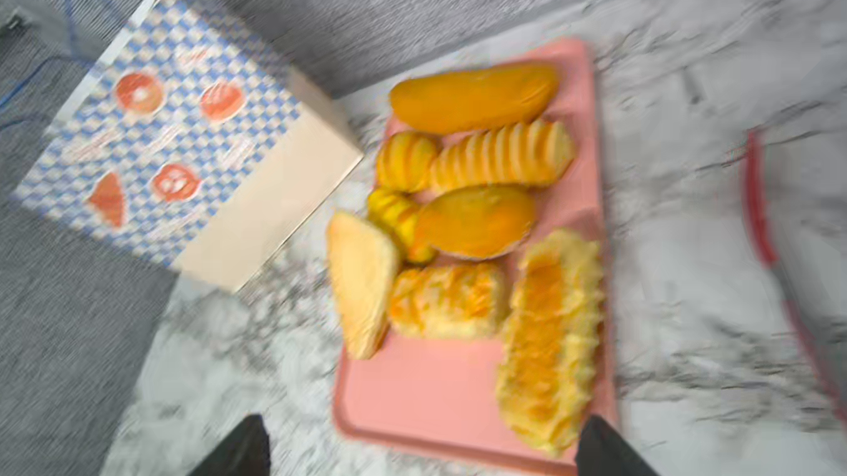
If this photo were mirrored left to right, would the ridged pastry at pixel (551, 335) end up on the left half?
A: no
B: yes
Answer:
B
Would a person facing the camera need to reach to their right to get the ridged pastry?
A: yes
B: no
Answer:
B
